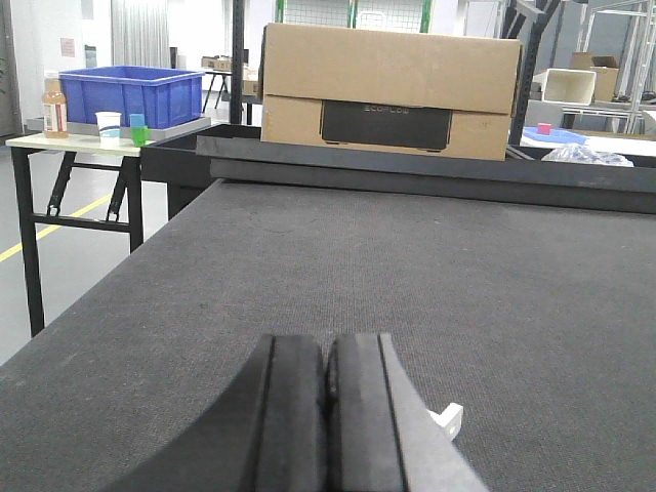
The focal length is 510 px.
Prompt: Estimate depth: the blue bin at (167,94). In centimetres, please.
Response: 159.6 centimetres

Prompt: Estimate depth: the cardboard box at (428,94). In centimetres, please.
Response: 94.0 centimetres

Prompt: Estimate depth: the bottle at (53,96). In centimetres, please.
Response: 154.9 centimetres

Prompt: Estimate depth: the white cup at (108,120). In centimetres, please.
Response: 149.0 centimetres

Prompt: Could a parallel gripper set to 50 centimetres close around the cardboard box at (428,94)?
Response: yep

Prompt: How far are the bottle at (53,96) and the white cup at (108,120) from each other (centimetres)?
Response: 21.4 centimetres

